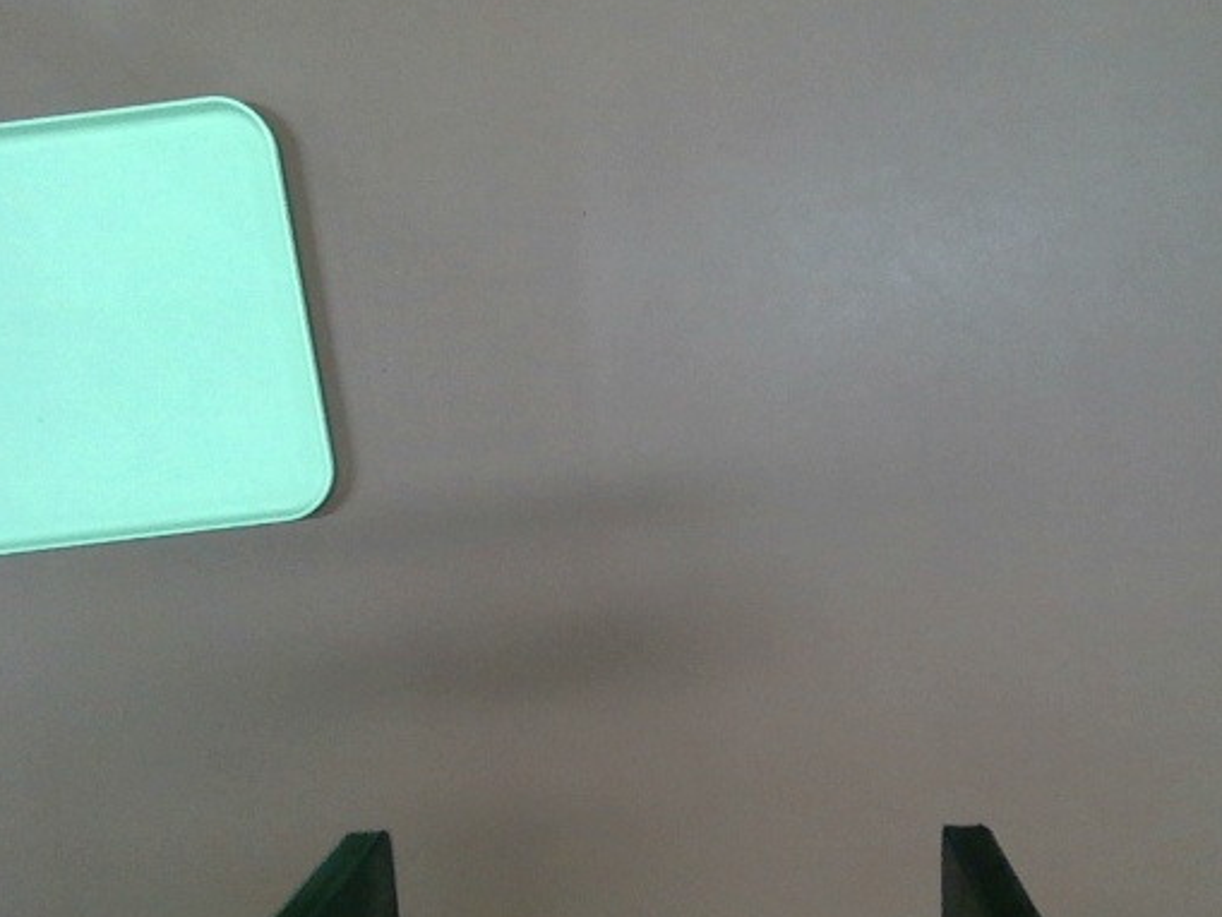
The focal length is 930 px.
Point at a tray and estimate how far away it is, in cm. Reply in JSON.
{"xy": [135, 349], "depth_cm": 59.5}
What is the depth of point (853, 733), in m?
0.625
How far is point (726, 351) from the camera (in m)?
0.589
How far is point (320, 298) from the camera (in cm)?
59.0
